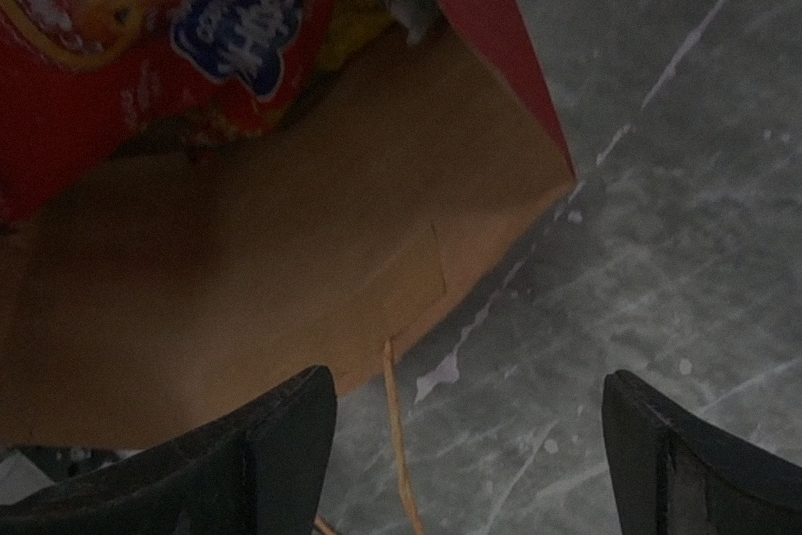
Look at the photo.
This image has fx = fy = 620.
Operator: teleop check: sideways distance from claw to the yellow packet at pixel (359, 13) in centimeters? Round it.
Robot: left: 8 centimeters
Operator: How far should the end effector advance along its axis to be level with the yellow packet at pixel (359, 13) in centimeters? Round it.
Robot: 28 centimeters
